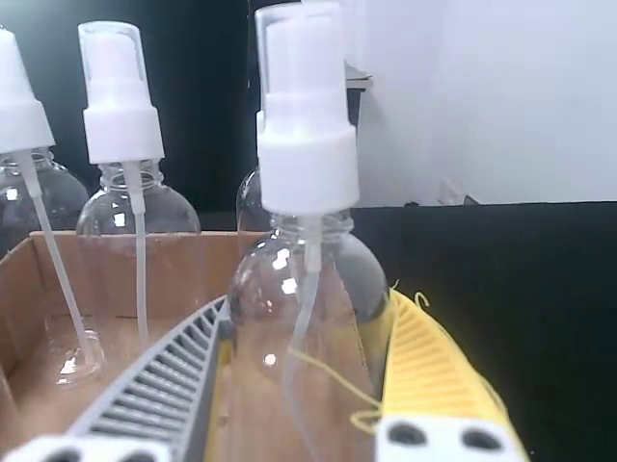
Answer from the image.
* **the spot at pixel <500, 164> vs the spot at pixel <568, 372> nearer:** spot at pixel <568, 372>
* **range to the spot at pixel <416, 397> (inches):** 3.7
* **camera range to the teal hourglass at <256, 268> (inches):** not in the image
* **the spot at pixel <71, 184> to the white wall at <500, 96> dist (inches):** 45.5
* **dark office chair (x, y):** dark office chair not visible
